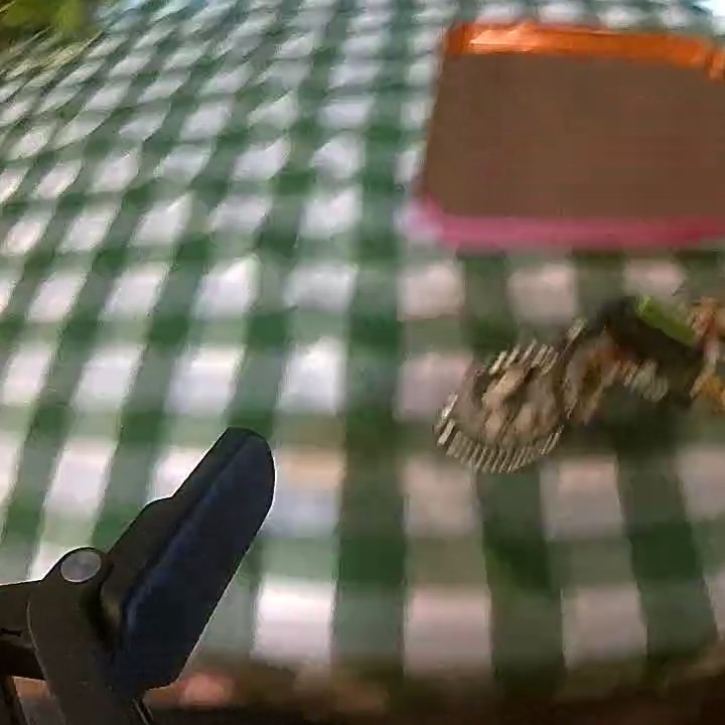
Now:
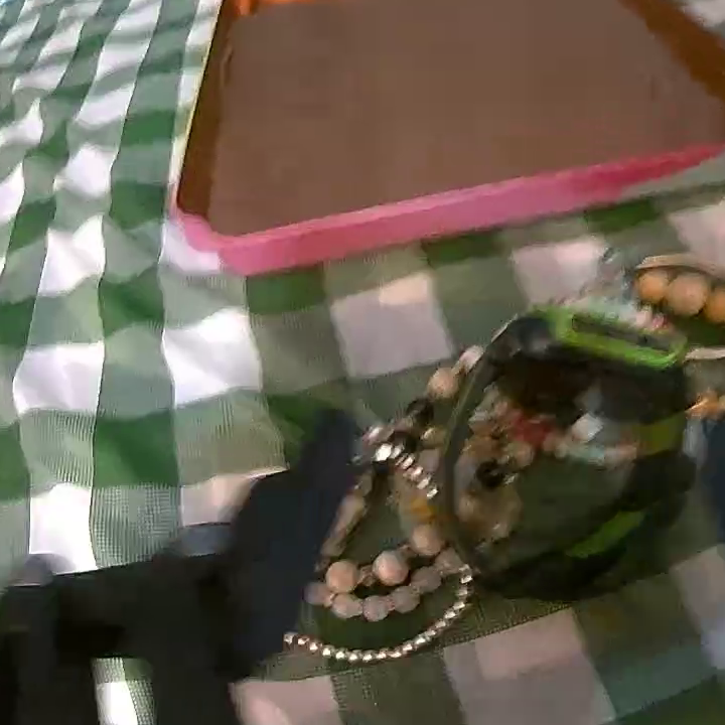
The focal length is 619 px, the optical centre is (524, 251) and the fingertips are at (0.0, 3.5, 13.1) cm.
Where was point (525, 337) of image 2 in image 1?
[621, 312]
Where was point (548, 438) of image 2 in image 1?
[623, 370]
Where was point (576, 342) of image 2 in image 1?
[649, 312]
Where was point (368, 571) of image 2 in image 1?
[509, 421]
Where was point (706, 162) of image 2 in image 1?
out of view
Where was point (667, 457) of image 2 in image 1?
[685, 390]
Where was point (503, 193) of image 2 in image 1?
[626, 225]
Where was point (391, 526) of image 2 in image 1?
[527, 399]
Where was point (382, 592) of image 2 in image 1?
[514, 433]
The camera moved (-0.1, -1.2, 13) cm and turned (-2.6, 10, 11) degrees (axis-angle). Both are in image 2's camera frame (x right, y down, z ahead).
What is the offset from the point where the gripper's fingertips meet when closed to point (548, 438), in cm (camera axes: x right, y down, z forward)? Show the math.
Match in image 1: (623, 370)
Lens distortion: small
Without the rotation = (623, 370) rotated by (2.6, -10, -11) degrees = (532, 329)
Shift in y = 329 - 438 = -109 px
Pixels from centre = 329 - 251 = 78 px
Depth = (focal length * move down - pixels from centre * move ahead) / shift = (619 * (-1.2) - 78 * 13) / (-109) = (-742.8 - 1014) / (-109) = -1756.8 / (-109) = 16.1 cm
Right of the camera = (x - centre x) * depth / focal length = (548 - 524) * 16.1 / 619 = 0.6 cm
Down from the camera = (y - centre y) * depth / focal length = (438 - 251) * 16.1 / 619 = 4.9 cm
Offset = (right, down, depth) - fingertips = (0.6, 4.9, 16.1) - (0.0, 3.5, 13.1) = (0.6, 1.4, 3.0) cm
If I closed now, would that point be between the fingertips? no
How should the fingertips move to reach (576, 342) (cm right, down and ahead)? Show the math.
Match in image 1: (649, 312)
Lens distortion: small
Without the rotation = (649, 312) rotated by (2.6, -10, -11) degrees = (546, 269)
Shift in y = 269 - 342 = -73 px
Pixels from centre = 269 - 251 = 18 px
Depth = (focal length * move down - pixels from centre * move ahead) / shift = (619 * (-1.2) - 18 * 13) / (-73) = (-742.8 - 234) / (-73) = -976.8 / (-73) = 13.4 cm
Right of the camera = (x - centre x) * depth / focal length = (576 - 524) * 13.4 / 619 = 1.1 cm
Down from the camera = (y - centre y) * depth / focal length = (342 - 251) * 13.4 / 619 = 2.0 cm
Offset = (right, down, depth) - fingertips = (1.1, 2.0, 13.4) - (0.0, 3.5, 13.1) = (1.1, -1.5, 0.3) cm
If I closed now, would that point be between the fingertips? maybe
